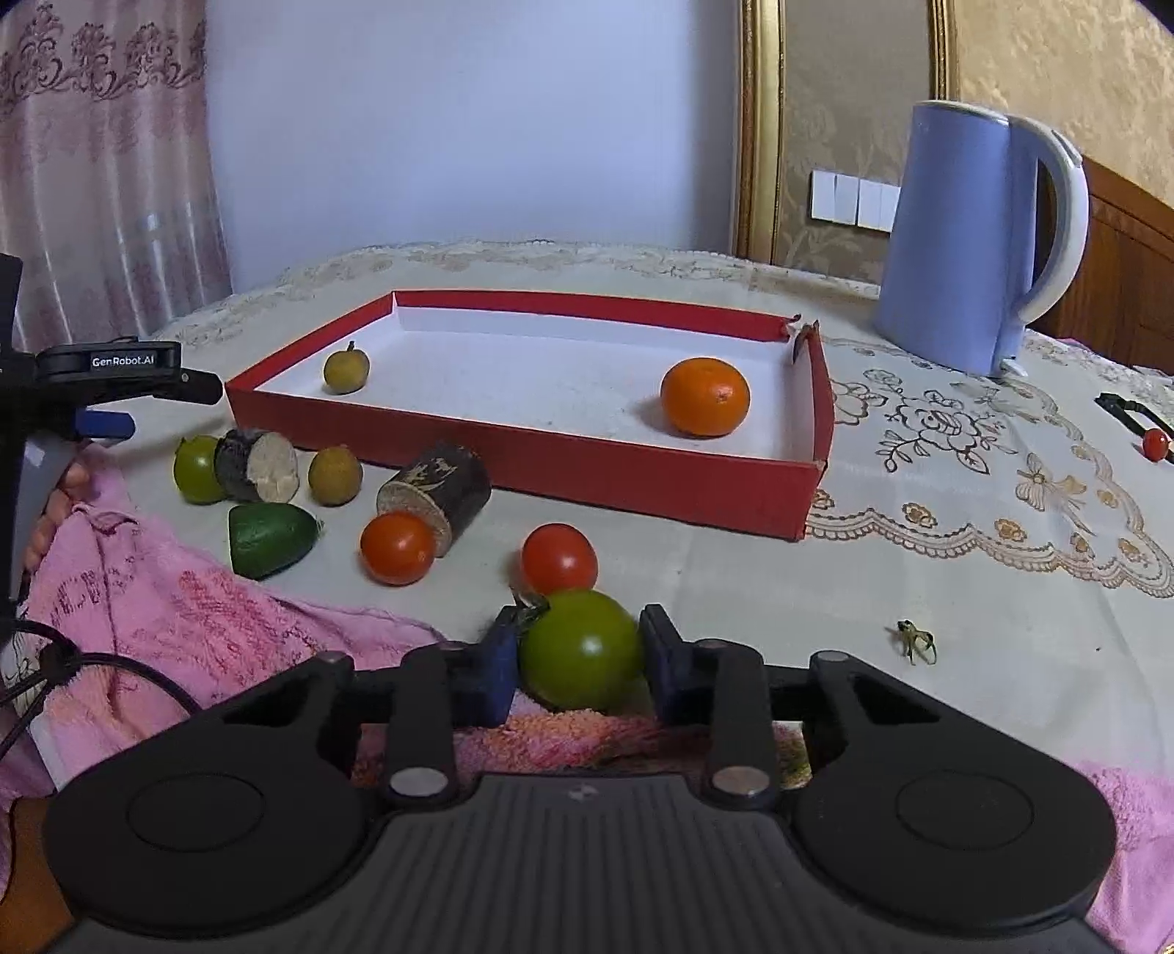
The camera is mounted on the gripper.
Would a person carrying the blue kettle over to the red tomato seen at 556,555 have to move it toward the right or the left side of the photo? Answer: left
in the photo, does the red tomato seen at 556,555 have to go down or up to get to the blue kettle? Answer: up
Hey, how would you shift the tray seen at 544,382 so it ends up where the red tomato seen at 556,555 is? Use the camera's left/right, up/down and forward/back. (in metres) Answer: right: 0.015, down: 0.086, back: 0.153
